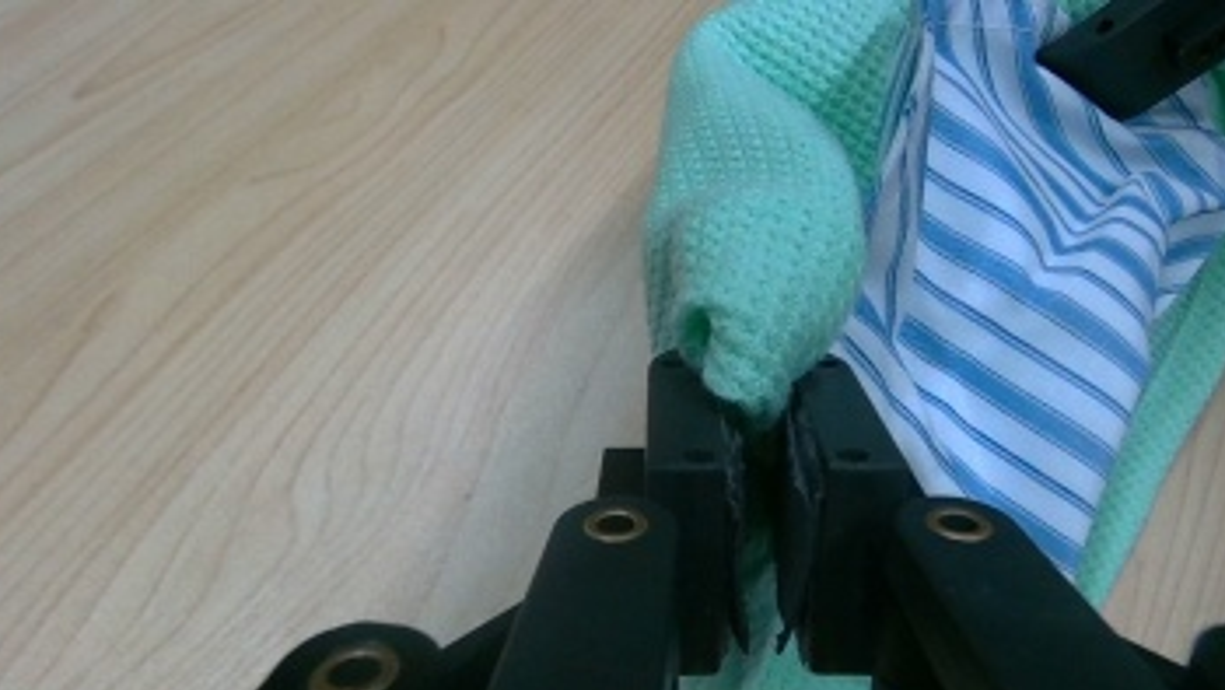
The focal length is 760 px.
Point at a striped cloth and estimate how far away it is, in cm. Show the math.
Pixel: (1051, 211)
Edges: (876, 200), (1147, 331)
Size in the image = sqrt((1147 - 876)**2 + (331 - 200)**2) = 301 px
True size ~ 4.8 cm
Distance from the camera = focal length * true size / size in the image = 760 * 4.8 / 301 = 12.1 cm
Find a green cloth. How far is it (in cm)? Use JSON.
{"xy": [778, 82], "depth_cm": 12.3}
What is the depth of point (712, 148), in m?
0.107
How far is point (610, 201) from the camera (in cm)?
20.6
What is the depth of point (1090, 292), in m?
0.120
